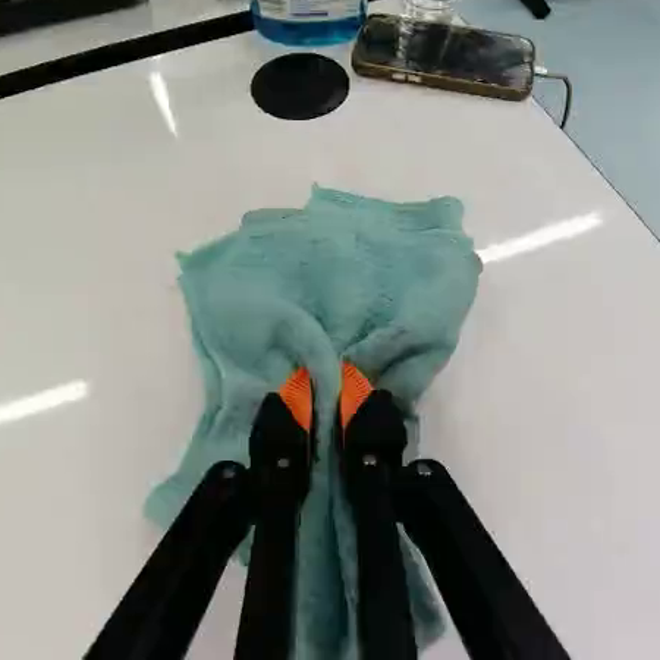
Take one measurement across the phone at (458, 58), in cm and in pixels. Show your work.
Real size ≈ 16.1 cm
Edges: (357, 42), (532, 71)
Size in the image = √((532 - 357)² + (71 - 42)²) = 177 px
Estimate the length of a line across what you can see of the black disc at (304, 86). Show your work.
Real size ≈ 8.8 cm
Edges: (251, 86), (348, 86)
Size in the image = 348 - 251 = 97 px
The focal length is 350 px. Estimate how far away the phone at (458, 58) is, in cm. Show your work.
Distance = focal length × real size / size in the image = 350 × 16.1 / 177 = 31.8 cm
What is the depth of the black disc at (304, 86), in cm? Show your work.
Distance = focal length × real size / size in the image = 350 × 8.8 / 97 = 31.8 cm
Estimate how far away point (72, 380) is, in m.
0.218
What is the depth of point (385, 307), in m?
0.169
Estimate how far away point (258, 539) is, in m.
0.102
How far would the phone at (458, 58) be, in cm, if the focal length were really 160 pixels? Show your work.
Distance = focal length × real size / size in the image = 160 × 16.1 / 177 = 14.6 cm
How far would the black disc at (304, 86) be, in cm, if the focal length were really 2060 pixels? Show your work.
Distance = focal length × real size / size in the image = 2060 × 8.8 / 97 = 186.9 cm
